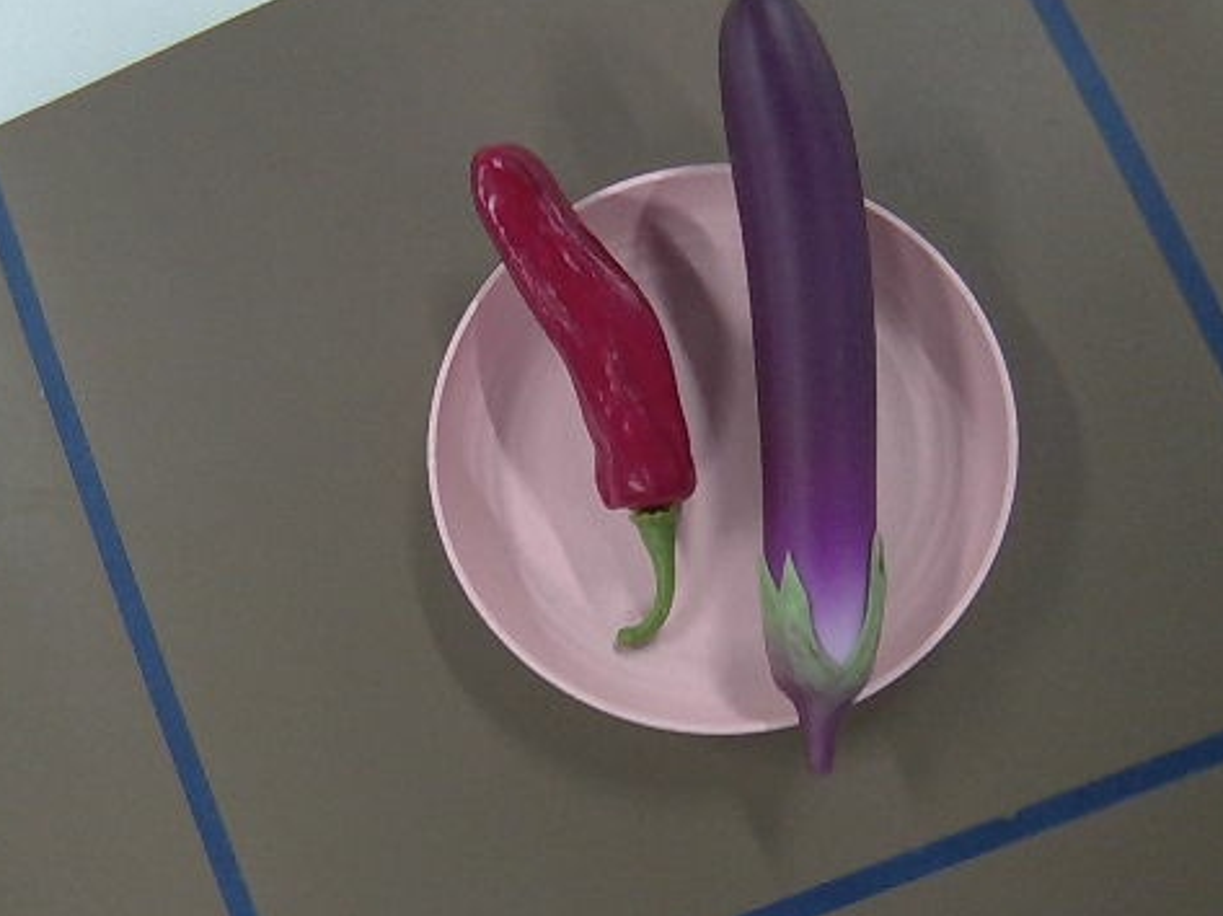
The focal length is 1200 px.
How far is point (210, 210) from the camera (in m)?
0.48
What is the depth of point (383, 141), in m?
0.47
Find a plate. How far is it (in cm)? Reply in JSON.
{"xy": [549, 565], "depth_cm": 43.8}
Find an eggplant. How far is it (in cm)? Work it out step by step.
Location: (795, 172)
Edge pixels: (756, 381), (875, 372)
Size in the image = sqrt((875 - 756)^2 + (381 - 372)^2) = 119 px
Physical size: about 3.7 cm
Depth = focal length * physical size / size in the image = 1200 * 3.7 / 119 = 37.3 cm
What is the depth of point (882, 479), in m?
0.43
